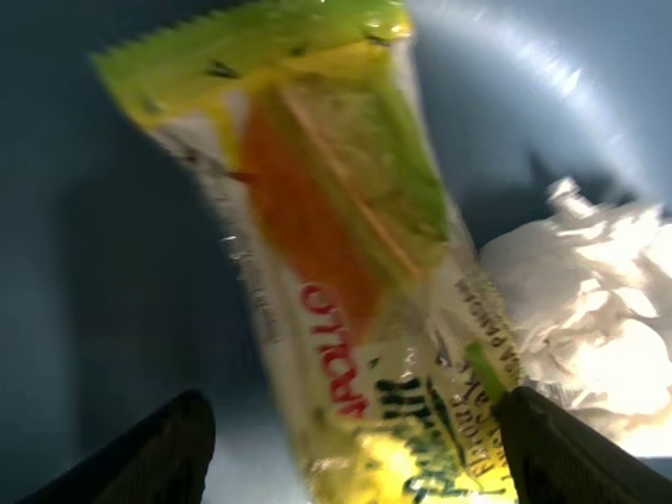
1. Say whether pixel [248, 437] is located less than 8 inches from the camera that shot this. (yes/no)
yes
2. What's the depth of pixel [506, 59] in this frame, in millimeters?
Roughly 106 millimeters from the viewpoint.
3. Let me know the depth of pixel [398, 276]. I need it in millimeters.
I'd estimate 85 millimeters.
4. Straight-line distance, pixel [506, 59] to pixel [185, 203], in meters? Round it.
The distance is about 0.08 meters.
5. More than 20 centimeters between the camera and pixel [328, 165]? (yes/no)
no
